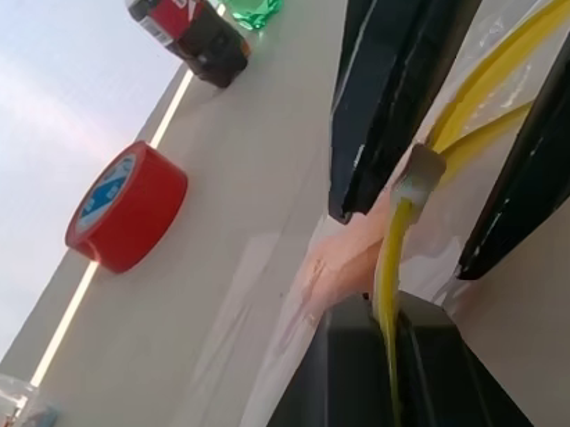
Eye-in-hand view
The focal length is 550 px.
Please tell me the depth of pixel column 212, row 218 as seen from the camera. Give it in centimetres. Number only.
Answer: 39.6
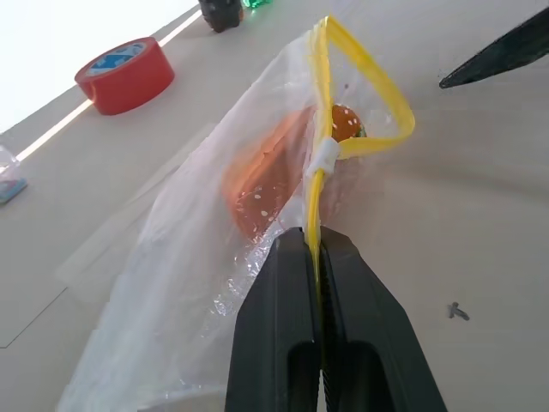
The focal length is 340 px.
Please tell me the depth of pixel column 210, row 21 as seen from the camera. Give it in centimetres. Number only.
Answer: 48.2
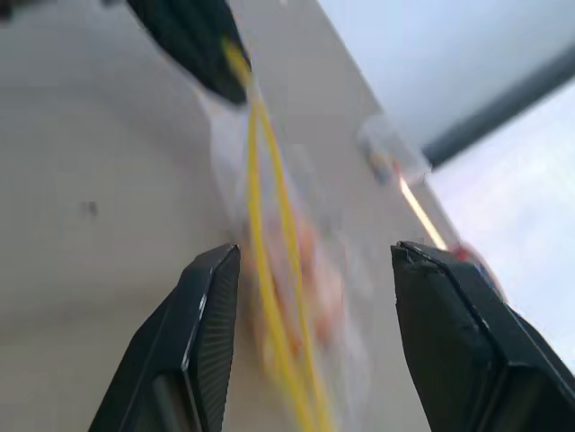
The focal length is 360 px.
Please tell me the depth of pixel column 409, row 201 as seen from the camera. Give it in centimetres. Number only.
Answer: 55.4
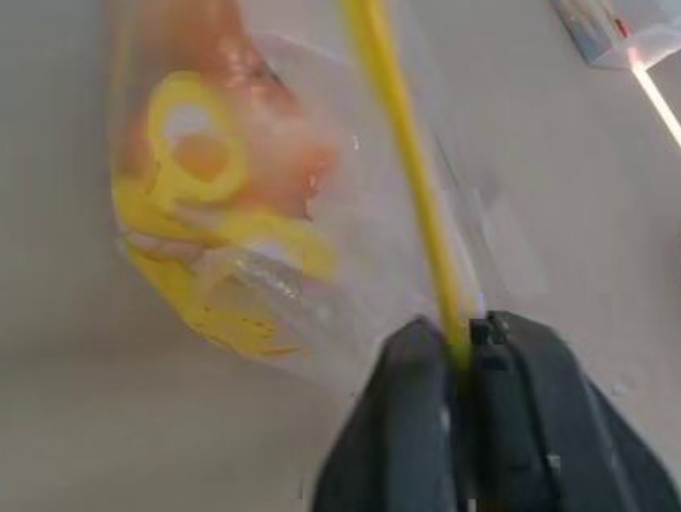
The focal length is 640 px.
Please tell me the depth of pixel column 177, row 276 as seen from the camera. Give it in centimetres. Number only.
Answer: 14.4
